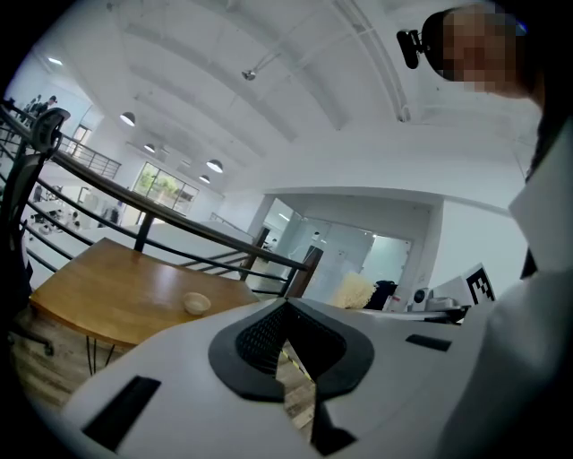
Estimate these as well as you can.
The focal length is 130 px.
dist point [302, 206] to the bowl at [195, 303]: 4.37 metres.
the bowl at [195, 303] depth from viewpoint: 0.48 metres.
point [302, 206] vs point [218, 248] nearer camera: Point [218, 248].
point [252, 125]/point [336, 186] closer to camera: Point [336, 186].
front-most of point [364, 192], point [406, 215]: Point [364, 192].
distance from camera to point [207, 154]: 5.17 metres.
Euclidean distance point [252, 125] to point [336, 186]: 3.23 metres.
